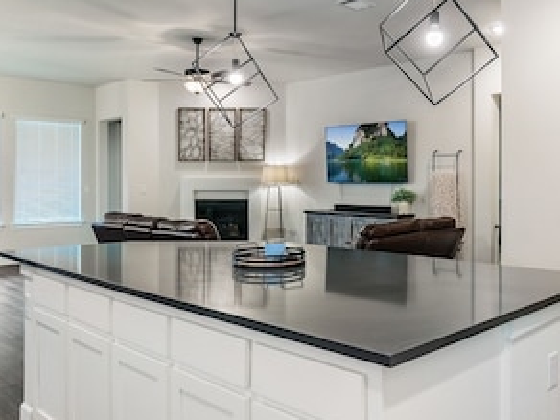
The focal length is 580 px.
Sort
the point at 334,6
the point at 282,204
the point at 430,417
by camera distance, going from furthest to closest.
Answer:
the point at 282,204 > the point at 334,6 > the point at 430,417

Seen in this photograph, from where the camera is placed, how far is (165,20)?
5.67 meters

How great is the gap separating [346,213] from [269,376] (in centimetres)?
610

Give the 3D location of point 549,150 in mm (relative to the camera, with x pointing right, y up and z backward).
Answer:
(2064, 455, -4178)

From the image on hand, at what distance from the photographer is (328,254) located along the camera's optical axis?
9.94ft

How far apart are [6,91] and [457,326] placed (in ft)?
29.6

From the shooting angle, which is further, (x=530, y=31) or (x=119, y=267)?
(x=530, y=31)

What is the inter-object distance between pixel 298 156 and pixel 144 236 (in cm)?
343

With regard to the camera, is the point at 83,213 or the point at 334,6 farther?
the point at 83,213

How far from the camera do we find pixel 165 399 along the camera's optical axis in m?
2.06

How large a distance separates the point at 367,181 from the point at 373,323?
20.9ft

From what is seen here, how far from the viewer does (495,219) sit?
634 cm

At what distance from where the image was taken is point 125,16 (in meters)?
5.58

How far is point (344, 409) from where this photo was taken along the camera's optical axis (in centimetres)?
140

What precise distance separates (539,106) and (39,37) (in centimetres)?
516

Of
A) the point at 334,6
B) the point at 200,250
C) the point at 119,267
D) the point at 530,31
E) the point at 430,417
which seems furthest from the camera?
the point at 334,6

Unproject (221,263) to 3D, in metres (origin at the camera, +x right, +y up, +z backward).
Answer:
(-0.25, -0.24, -2.75)

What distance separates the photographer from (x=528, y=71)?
426 centimetres

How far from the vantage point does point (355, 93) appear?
801 centimetres

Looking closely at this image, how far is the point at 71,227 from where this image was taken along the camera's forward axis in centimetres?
975

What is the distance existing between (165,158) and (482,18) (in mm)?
5488

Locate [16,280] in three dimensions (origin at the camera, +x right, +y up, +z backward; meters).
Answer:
(-3.18, -0.86, -7.72)

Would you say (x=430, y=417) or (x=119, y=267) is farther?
(x=119, y=267)
